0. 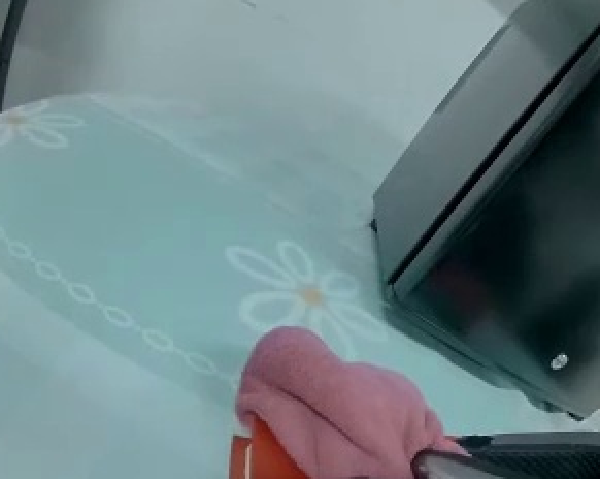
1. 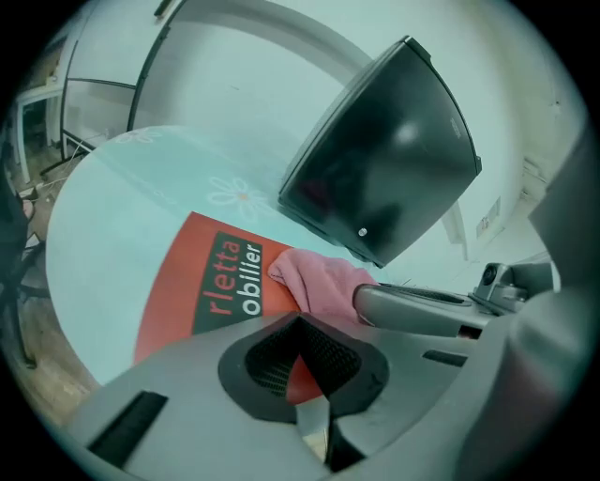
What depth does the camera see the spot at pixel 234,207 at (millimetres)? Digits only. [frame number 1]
236
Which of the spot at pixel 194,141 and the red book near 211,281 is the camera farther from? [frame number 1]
spot at pixel 194,141
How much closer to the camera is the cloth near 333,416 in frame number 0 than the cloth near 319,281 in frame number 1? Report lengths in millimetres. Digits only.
24
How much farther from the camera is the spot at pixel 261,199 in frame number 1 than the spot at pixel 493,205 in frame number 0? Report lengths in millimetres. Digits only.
86
